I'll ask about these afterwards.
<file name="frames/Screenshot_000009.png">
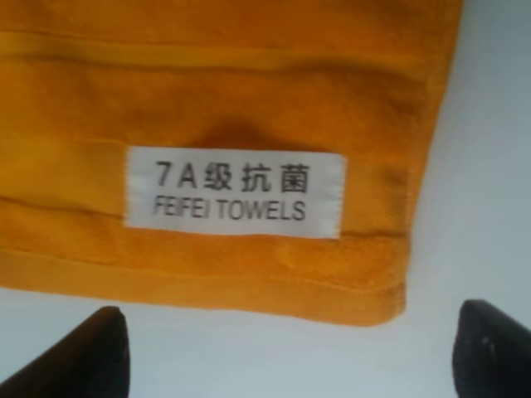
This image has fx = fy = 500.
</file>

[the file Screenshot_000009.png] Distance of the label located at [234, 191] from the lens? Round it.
around 7 inches
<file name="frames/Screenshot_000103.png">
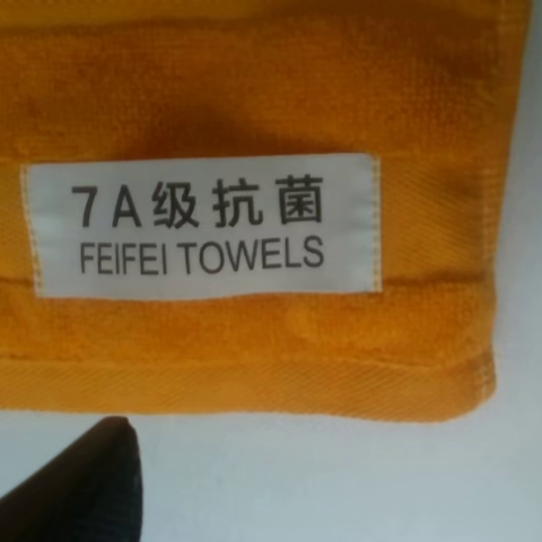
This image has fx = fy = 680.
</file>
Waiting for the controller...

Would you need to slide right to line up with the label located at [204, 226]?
nope
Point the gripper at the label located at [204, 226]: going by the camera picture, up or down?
up
